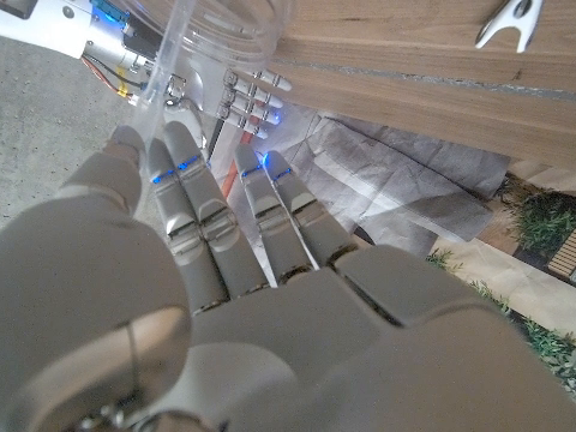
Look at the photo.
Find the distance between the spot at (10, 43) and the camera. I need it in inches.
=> 18.3 inches
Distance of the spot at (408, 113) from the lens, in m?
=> 0.537 metres
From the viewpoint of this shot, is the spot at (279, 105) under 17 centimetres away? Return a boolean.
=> false
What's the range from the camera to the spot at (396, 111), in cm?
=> 54.8 centimetres
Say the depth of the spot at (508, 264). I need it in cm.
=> 53.7 centimetres
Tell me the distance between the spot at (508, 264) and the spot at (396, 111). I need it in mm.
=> 318 millimetres
